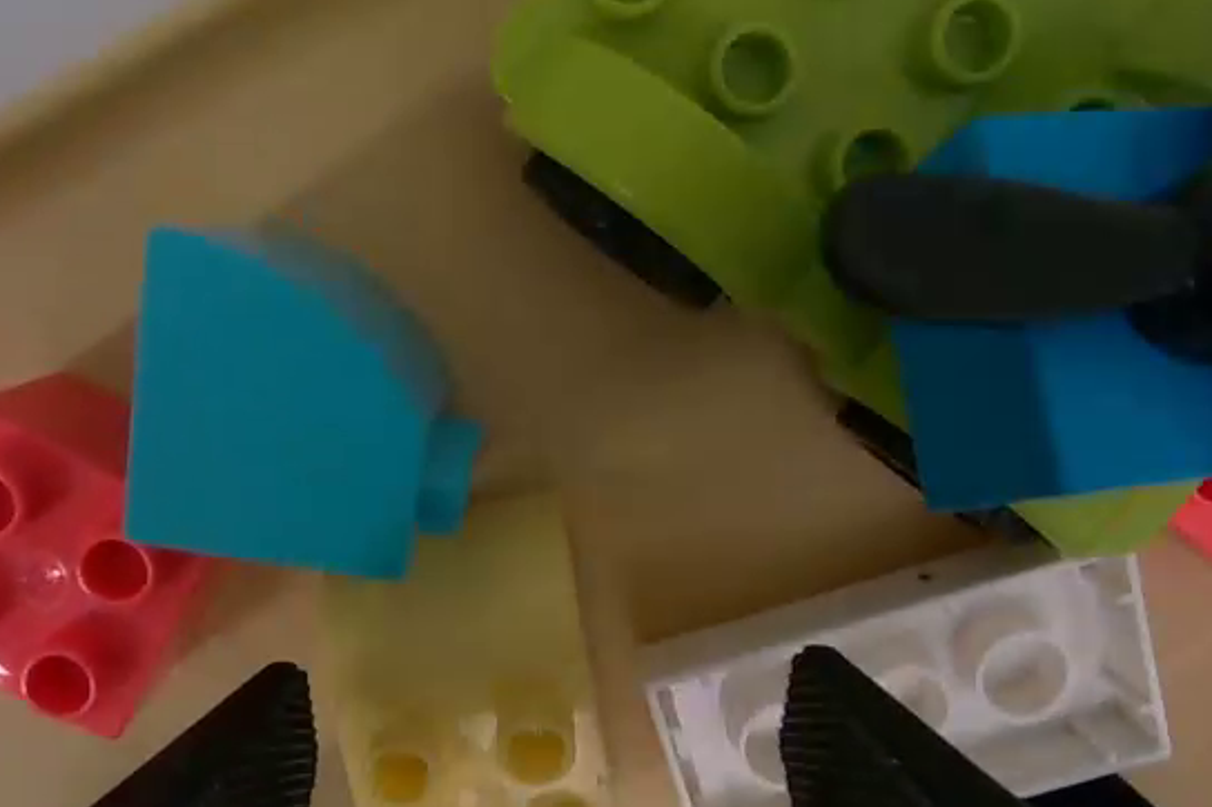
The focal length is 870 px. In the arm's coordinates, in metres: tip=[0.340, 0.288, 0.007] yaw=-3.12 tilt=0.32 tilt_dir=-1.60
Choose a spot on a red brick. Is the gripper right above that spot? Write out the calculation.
Red brick: at (36, 558)
Spot straight below the gripper: (547, 651)
Gap right in the image ≈ -0.061 m
Gap up in the image ≈ 0.013 m
Image right, in the arm's axes = (cos(yaw), sin(yaw)) = (cos(-3.12), sin(-3.12)) = (-1.000, -0.022)
Image up, in the arm's axes = (-sin(yaw), cos(yaw)) = (0.022, -1.000)
Move = gap right × image right + gap up × image up = -0.061 × (-1.000, -0.022) + 0.013 × (0.022, -1.000) = (0.061, -0.012) m
Target = tip + move = (0.340, 0.288) + (0.061, -0.012) = (0.401, 0.276) m
Length of the move = √(0.061² + (-0.012)²) = 0.062 m
Lined up (within 0.02 m)? 0.062 ≥ 0.02, so no
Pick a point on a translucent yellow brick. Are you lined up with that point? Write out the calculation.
Translucent yellow brick: at (468, 714)
Spot straight below the gripper: (547, 651)
Gap right in the image ≈ -0.009 m
Gap up in the image ≈ -0.008 m
Image right, in the arm's axes = (cos(yaw), sin(yaw)) = (cos(-3.12), sin(-3.12)) = (-1.000, -0.022)
Image up, in the arm's axes = (-sin(yaw), cos(yaw)) = (0.022, -1.000)
Move = gap right × image right + gap up × image up = -0.009 × (-1.000, -0.022) + (-0.008) × (0.022, -1.000) = (0.009, 0.008) m
Target = tip + move = (0.340, 0.288) + (0.009, 0.008) = (0.349, 0.296) m
Length of the move = √(0.009² + 0.008²) = 0.012 m
Lined up (within 0.02 m)? 0.012 < 0.02, so yes
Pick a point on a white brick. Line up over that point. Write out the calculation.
White brick: at (927, 681)
Spot straight below the gripper: (547, 651)
Gap right in the image ≈ 0.052 m
Gap up in the image ≈ -0.008 m
Image right, in the arm's axes = (cos(yaw), sin(yaw)) = (cos(-3.12), sin(-3.12)) = (-1.000, -0.022)
Image up, in the arm's axes = (-sin(yaw), cos(yaw)) = (0.022, -1.000)
Move = gap right × image right + gap up × image up = 0.052 × (-1.000, -0.022) + (-0.008) × (0.022, -1.000) = (-0.052, 0.007) m
Target = tip + move = (0.340, 0.288) + (-0.052, 0.007) = (0.288, 0.295) m
Length of the move = √((-0.052)² + 0.007²) = 0.052 m
Lined up to begin with (within 0.02 m)? 0.052 ≥ 0.02, so no
